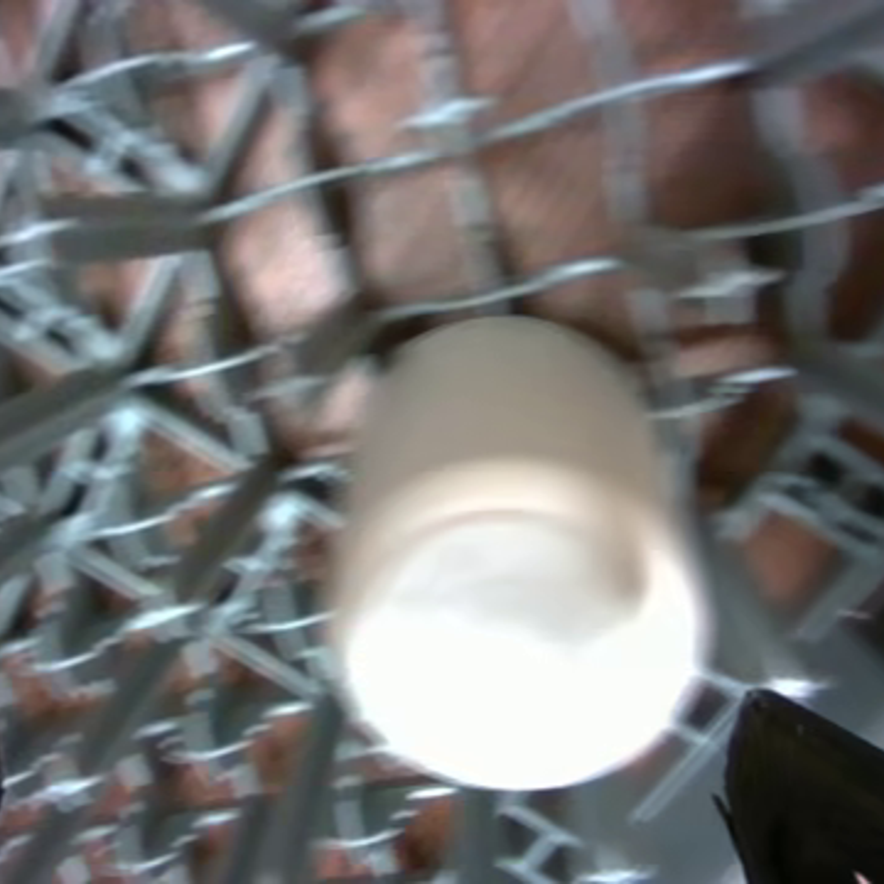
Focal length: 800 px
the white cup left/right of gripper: right
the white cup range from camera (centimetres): 13.8
